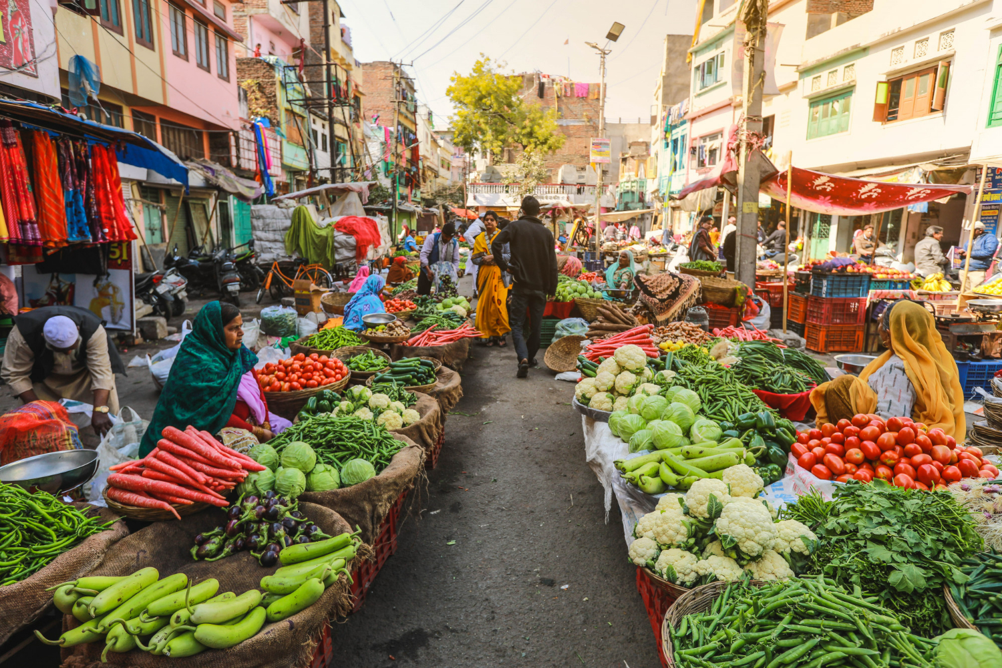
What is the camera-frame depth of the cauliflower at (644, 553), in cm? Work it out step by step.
Edge pixels: (628, 551), (660, 551)
True span across the line of sight ≈ 15.0 cm
Apparent span = 660 - 628 = 32 px
Focal length ≈ 540 px
Depth = focal length · true span / apparent span = 540 · 15.0 / 32 = 253.1 cm
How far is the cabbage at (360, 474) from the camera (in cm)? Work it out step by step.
Edge pixels: (340, 476), (373, 465)
True span across the line of sight ≈ 19.9 cm
Apparent span = √((373 - 340)² + (476 - 465)²) = 35 px
Depth = focal length · true span / apparent span = 540 · 19.9 / 35 = 307.0 cm
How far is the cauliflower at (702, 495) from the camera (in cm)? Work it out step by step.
Edge pixels: (685, 498), (730, 498)
True span across the line of sight ≈ 22.6 cm
Apparent span = 730 - 685 = 45 px
Depth = focal length · true span / apparent span = 540 · 22.6 / 45 = 271.2 cm
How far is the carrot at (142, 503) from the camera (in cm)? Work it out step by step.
Edge pixels: (103, 494), (178, 512)
True span across the line of sight ≈ 36.2 cm
Apparent span = √((178 - 103)² + (512 - 494)²) = 77 px
Depth = focal length · true span / apparent span = 540 · 36.2 / 77 = 253.9 cm
